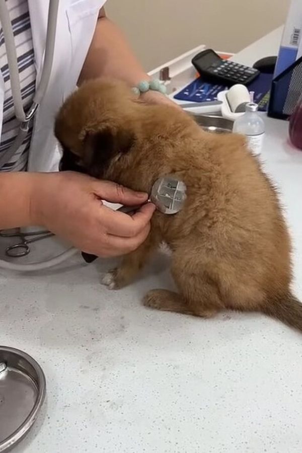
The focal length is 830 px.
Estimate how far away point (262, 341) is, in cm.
110.3
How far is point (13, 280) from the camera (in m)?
1.196
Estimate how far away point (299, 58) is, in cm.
156.7
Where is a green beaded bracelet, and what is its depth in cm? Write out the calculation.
Location: (149, 86)
Opposite edges: (132, 88), (165, 86)
Apparent size = √((165 - 132)² + (88 - 86)²) = 33 px
Physical size ≈ 5.1 cm
Distance = focal length × physical size / apparent size = 830 × 5.1 / 33 = 128.3 cm
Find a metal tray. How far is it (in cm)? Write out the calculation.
Location: (214, 124)
Opposite edges: (191, 114), (232, 128)
Apparent size = √((232 - 191)² + (128 - 114)²) = 43 px
Physical size ≈ 7.8 cm
Distance = focal length × physical size / apparent size = 830 × 7.8 / 43 = 150.6 cm
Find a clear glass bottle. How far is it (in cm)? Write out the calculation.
Location: (251, 128)
Opposite edges: (246, 103), (256, 155)
Apparent size = √((256 - 246)² + (155 - 103)²) = 53 px
Physical size ≈ 9.0 cm
Distance = focal length × physical size / apparent size = 830 × 9.0 / 53 = 140.9 cm
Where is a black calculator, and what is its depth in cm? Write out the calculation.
Location: (222, 69)
Opposite edges: (192, 60), (254, 79)
Apparent size = √((254 - 192)² + (79 - 60)²) = 65 px
Physical size ≈ 13.7 cm
Distance = focal length × physical size / apparent size = 830 × 13.7 / 65 = 174.9 cm
